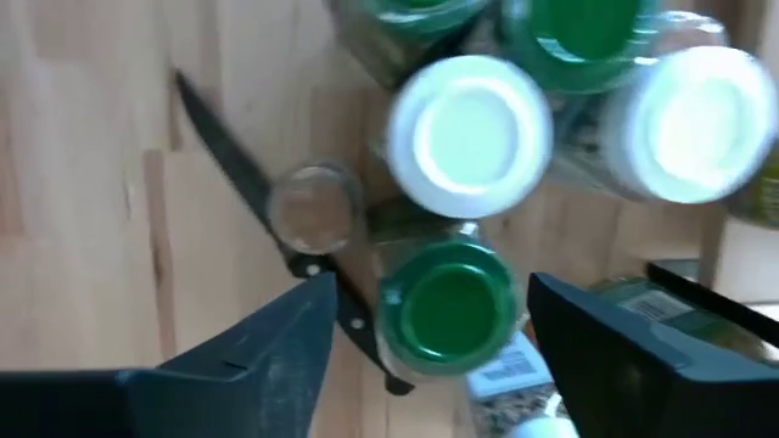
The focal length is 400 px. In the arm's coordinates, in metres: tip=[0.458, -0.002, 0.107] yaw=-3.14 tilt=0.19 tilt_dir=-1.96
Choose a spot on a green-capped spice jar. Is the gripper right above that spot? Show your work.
Green-capped spice jar: at (447, 285)
Spot straight below the gripper: (432, 279)
Offset right in the image ≈ 0.004 m
Offset up in the image ≈ -0.002 m
Image right, in the arm's axes = (cos(yaw), sin(yaw)) = (cos(-3.14), sin(-3.14)) = (-1.000, -0.002)
Image up, in the arm's axes = (-sin(yaw), cos(yaw)) = (0.002, -1.000)
Move = offset right * image right + offset up * image up = 0.004 * (-1.000, -0.002) + (-0.002) * (0.002, -1.000) = (-0.004, 0.002) m
Goal = tip + move = (0.458, -0.002) + (-0.004, 0.002) = (0.454, 0.000) m
Length of the move = sqrt((-0.004)^2 + 0.002^2) = 0.004 m
Lined up (within 0.02 m)? 0.004 < 0.02, so yes
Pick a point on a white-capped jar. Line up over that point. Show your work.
White-capped jar: at (469, 125)
Spot straight below the gripper: (432, 279)
Offset right in the image ≈ 0.009 m
Offset up in the image ≈ 0.043 m
Image right, in the arm's axes = (cos(yaw), sin(yaw)) = (cos(-3.14), sin(-3.14)) = (-1.000, -0.002)
Image up, in the arm's axes = (-sin(yaw), cos(yaw)) = (0.002, -1.000)
Move = offset right * image right + offset up * image up = 0.009 * (-1.000, -0.002) + 0.043 * (0.002, -1.000) = (-0.009, -0.043) m
Goal = tip + move = (0.458, -0.002) + (-0.009, -0.043) = (0.449, -0.045) m
Length of the move = sqrt((-0.009)^2 + (-0.043)^2) = 0.044 m
Already lined up (within 0.02 m)? 0.044 >= 0.02, so no
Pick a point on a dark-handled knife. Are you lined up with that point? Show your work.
Dark-handled knife: at (241, 169)
Spot straight below the gripper: (432, 279)
Offset right in the image ≈ -0.084 m
Offset up in the image ≈ 0.025 m
Image right, in the arm's axes = (cos(yaw), sin(yaw)) = (cos(-3.14), sin(-3.14)) = (-1.000, -0.002)
Image up, in the arm's axes = (-sin(yaw), cos(yaw)) = (0.002, -1.000)
Move = offset right * image right + offset up * image up = -0.084 * (-1.000, -0.002) + 0.025 * (0.002, -1.000) = (0.084, -0.025) m
Goal = tip + move = (0.458, -0.002) + (0.084, -0.025) = (0.542, -0.027) m
Length of the move = sqrt(0.084^2 + (-0.025)^2) = 0.088 m
Lined up (within 0.02 m)? 0.088 >= 0.02, so no
